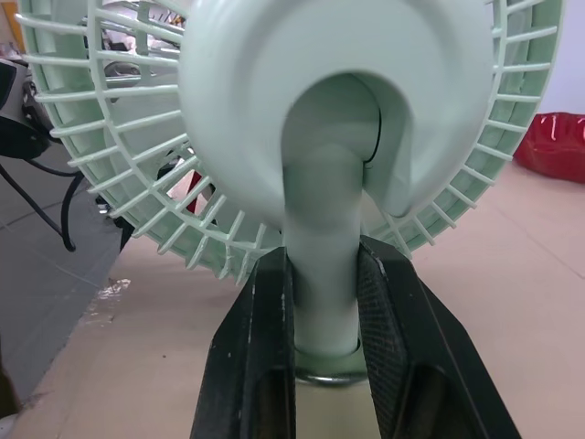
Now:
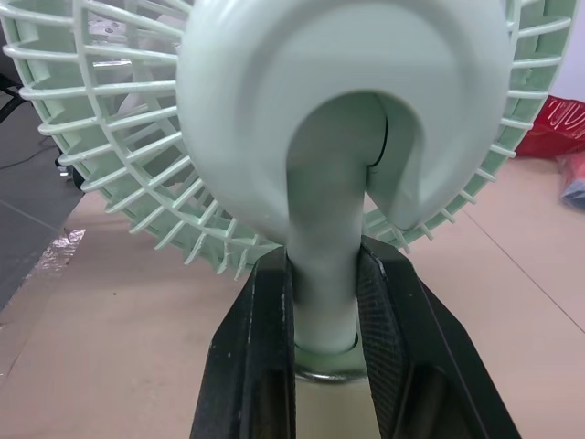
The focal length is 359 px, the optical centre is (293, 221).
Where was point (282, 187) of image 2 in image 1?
moved
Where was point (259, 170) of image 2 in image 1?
moved
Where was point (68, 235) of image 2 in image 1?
[112, 285]
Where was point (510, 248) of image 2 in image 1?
out of view
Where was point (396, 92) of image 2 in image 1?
moved
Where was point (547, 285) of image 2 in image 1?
out of view
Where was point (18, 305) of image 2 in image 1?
[61, 369]
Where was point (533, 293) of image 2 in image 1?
out of view
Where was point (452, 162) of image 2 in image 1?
moved
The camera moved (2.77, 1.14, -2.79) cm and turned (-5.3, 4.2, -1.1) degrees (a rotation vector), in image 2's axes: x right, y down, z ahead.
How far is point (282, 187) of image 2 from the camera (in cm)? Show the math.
Match in image 1: it moved, so can't triangulate
Estimated depth ≈ 5.9 cm
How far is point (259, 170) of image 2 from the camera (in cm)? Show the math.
Match in image 1: it moved, so can't triangulate
Estimated depth ≈ 5.7 cm
